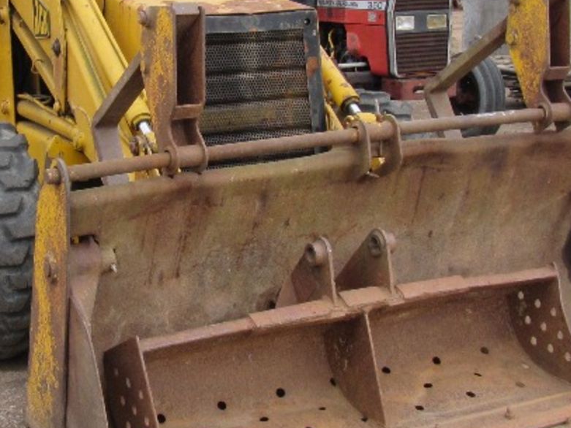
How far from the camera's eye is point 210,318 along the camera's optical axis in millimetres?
3929

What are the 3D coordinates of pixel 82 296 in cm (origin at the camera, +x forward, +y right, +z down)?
(337, -63, 26)

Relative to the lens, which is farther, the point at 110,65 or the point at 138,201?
the point at 110,65

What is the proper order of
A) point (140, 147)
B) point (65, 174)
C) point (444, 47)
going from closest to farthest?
1. point (65, 174)
2. point (140, 147)
3. point (444, 47)

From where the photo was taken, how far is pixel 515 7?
14.1 ft

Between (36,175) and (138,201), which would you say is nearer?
(138,201)

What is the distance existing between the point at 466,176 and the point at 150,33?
1.45 metres

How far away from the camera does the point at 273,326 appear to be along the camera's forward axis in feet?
12.0

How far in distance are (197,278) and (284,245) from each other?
1.13 feet

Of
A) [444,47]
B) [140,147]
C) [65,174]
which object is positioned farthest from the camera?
[444,47]

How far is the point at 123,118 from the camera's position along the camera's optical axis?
4.23 meters

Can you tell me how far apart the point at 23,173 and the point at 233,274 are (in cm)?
105

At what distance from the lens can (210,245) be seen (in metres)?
3.83

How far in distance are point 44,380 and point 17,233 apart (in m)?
0.92

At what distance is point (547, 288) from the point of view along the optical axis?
4217 mm

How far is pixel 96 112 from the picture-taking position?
406 centimetres

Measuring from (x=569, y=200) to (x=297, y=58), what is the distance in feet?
4.06

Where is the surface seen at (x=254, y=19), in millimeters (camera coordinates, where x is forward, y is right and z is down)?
(4201, -121, -756)

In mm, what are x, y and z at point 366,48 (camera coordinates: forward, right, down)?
(10196, 753, -1544)

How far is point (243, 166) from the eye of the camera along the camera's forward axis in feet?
12.3

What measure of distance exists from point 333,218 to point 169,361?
82 centimetres

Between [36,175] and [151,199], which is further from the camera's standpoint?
[36,175]

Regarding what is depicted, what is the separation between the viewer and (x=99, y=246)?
138 inches
